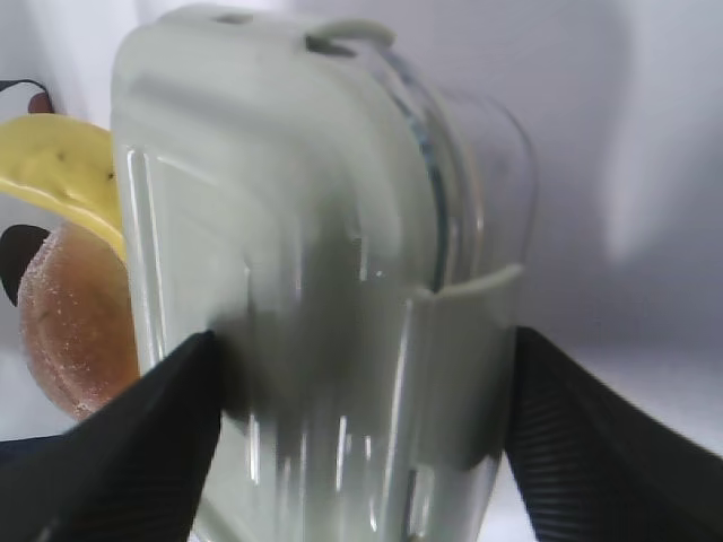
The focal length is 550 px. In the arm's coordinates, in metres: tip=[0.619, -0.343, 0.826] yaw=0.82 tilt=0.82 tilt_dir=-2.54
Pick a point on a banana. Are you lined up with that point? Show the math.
Banana: at (57, 157)
Going straight down, the gripper lands at: (358, 366)
Gap right in the picture ≈ -0.148 m
Gap up in the picture ≈ 0.036 m
Picture right, in the arm's axes = (cos(yaw), sin(yaw)) = (cos(0.82), sin(0.82)) = (0.682, 0.731)
Picture up, in the arm's axes = (-sin(yaw), cos(yaw)) = (-0.731, 0.682)
Move = gap right · picture right + gap up · picture up = -0.148 · (0.682, 0.731) + 0.036 · (-0.731, 0.682) = (-0.127, -0.084) m
Goal = tip + move = (0.619, -0.343) + (-0.127, -0.084) = (0.492, -0.427) m
Length of the move = √((-0.127)² + (-0.084)²) = 0.152 m
Lined up (within 0.02 m)? 0.152 ≥ 0.02, so no
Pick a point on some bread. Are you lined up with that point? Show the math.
Bread: at (73, 299)
Going straight down, the gripper lands at: (358, 366)
Gap right in the picture ≈ -0.203 m
Gap up in the picture ≈ -0.039 m (measured parallel to the ground, though from here the point appears above the landing spot)
Picture right, in the arm's axes = (cos(yaw), sin(yaw)) = (cos(0.82), sin(0.82)) = (0.682, 0.731)
Picture up, in the arm's axes = (-sin(yaw), cos(yaw)) = (-0.731, 0.682)
Move = gap right · picture right + gap up · picture up = -0.203 · (0.682, 0.731) + (-0.039) · (-0.731, 0.682) = (-0.110, -0.175) m
Goal = tip + move = (0.619, -0.343) + (-0.110, -0.175) = (0.509, -0.518) m
Length of the move = √((-0.110)² + (-0.175)²) = 0.207 m
Lined up (within 0.02 m)? 0.207 ≥ 0.02, so no
